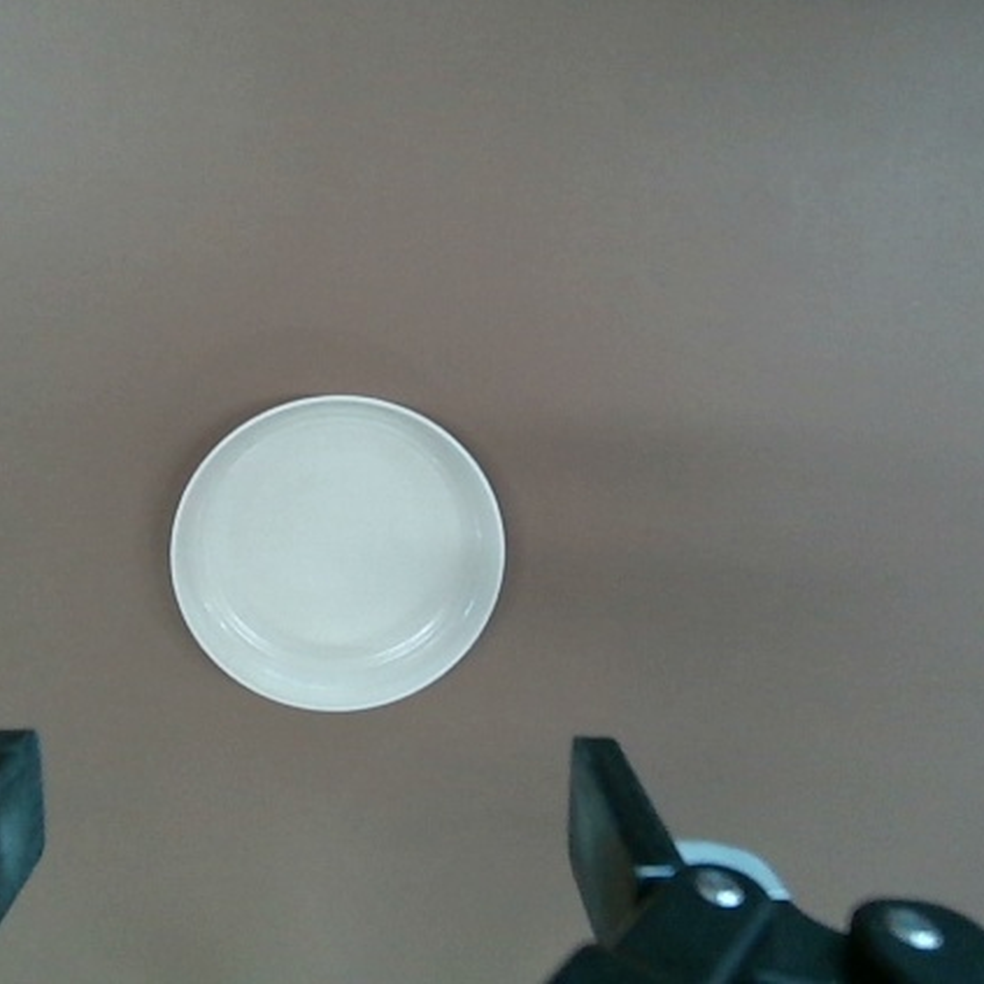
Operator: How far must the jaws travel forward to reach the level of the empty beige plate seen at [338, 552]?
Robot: 388mm.
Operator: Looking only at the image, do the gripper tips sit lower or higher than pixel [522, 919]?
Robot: Higher.
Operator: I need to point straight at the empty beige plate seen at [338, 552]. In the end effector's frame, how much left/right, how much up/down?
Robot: Left: 7mm / down: 61mm.
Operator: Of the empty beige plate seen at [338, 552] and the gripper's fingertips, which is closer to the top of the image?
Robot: The empty beige plate seen at [338, 552].
